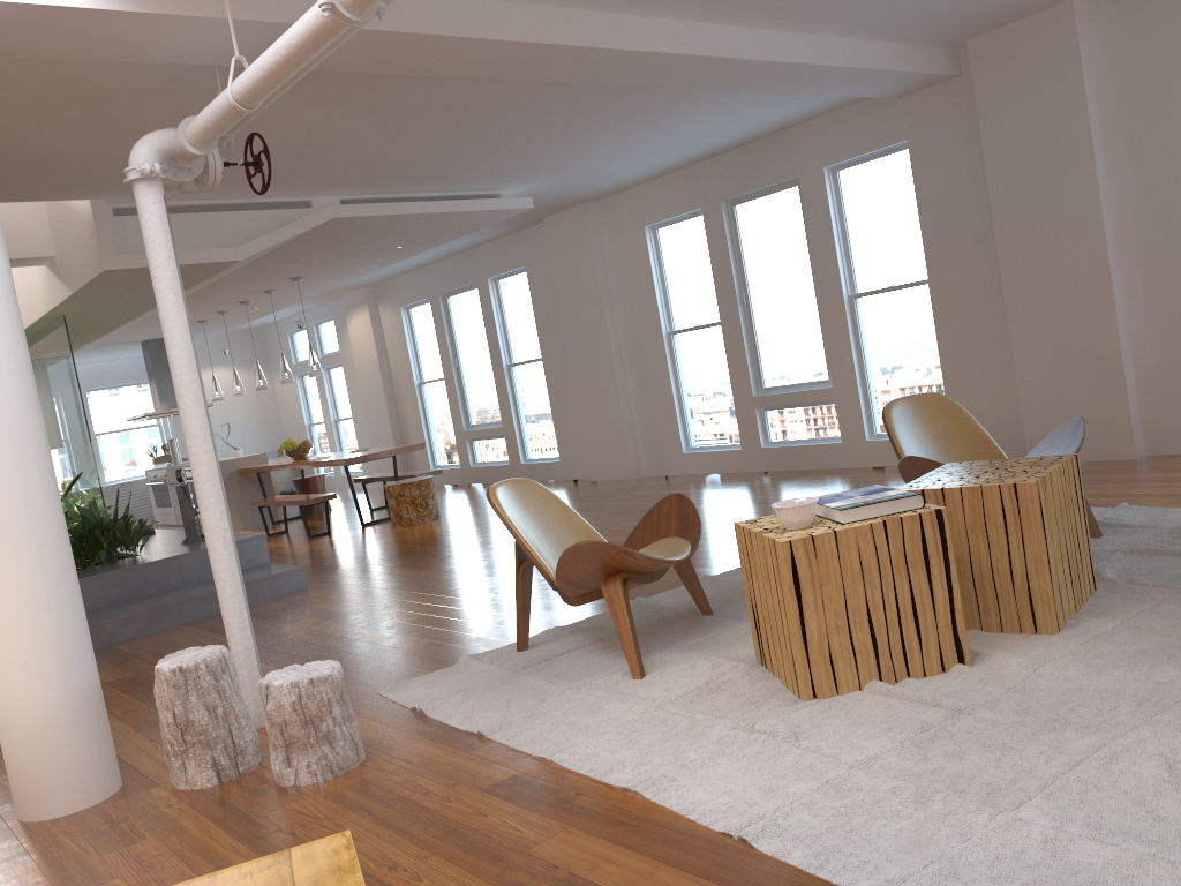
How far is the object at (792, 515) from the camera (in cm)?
330.0
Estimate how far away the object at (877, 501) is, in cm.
338.0
